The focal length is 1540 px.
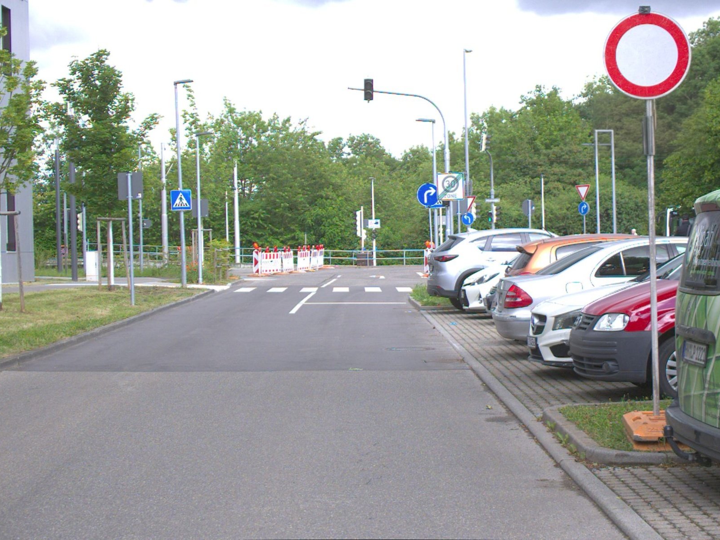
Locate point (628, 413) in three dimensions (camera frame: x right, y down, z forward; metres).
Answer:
(2.18, 1.16, 12.49)

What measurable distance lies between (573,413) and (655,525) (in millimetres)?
4487

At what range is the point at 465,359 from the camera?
792 inches

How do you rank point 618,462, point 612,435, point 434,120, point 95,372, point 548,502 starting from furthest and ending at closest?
point 434,120 → point 95,372 → point 612,435 → point 618,462 → point 548,502

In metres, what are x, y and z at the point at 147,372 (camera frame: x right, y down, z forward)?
(-2.50, 1.20, 18.19)

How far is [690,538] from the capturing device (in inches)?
312

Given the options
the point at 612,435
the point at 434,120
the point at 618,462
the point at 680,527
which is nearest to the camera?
the point at 680,527

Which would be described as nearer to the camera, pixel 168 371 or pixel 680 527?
pixel 680 527

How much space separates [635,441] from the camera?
427 inches

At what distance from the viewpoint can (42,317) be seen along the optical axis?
26902 mm

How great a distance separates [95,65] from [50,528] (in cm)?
3307

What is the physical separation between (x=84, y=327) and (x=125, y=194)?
51.8 feet

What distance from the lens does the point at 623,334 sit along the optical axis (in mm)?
13565

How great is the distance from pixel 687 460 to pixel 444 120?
37334 mm

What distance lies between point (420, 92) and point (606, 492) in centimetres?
3429

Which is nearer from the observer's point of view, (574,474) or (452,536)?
(452,536)

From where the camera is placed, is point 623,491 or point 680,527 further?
point 623,491

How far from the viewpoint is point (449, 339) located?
78.1ft

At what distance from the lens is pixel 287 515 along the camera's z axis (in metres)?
8.74

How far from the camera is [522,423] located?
13.3 meters

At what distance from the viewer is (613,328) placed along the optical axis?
1364 cm

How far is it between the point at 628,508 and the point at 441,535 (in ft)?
4.00

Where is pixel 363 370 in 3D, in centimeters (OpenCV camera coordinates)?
(5, 119, 1839)
